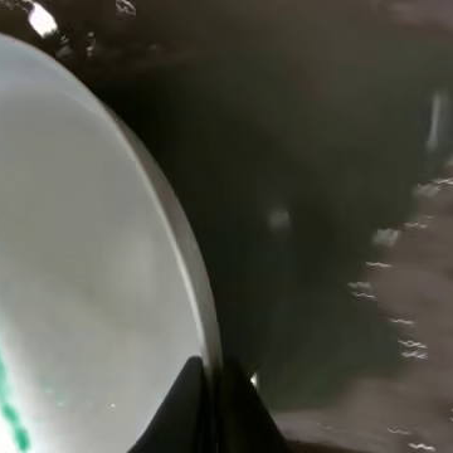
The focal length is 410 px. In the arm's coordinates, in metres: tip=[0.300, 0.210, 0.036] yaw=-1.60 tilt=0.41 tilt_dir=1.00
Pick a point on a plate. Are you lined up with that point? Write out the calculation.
Plate: pixel (33, 315)
Going straight down, the gripper lands at: (259, 302)
Error right in the image ~ -0.077 m
Error up in the image ~ -0.009 m
Image right, in the arm's axes = (cos(yaw), sin(yaw)) = (cos(-1.60), sin(-1.60)) = (-0.029, -1.000)
Image up, in the arm's axes = (-sin(yaw), cos(yaw)) = (1.000, -0.029)
Move = error right * image right + error up * image up = -0.077 * (-0.029, -1.000) + (-0.009) * (1.000, -0.029) = (-0.007, 0.077) m
New position = tip + move = (0.300, 0.210) + (-0.007, 0.077) = (0.293, 0.287) m
Length of the move = sqrt((-0.007)**2 + 0.077**2) = 0.077 m
Lined up (within 0.02 m)? 0.077 >= 0.02, so no
